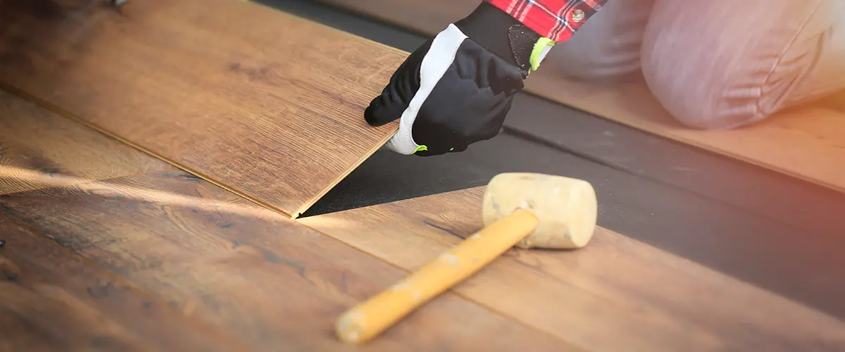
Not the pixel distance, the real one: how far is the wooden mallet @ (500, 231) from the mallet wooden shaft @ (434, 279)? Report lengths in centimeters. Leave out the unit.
9.7
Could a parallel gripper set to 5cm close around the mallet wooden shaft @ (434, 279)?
Yes
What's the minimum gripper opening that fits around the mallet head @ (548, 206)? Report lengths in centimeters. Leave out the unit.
7.2
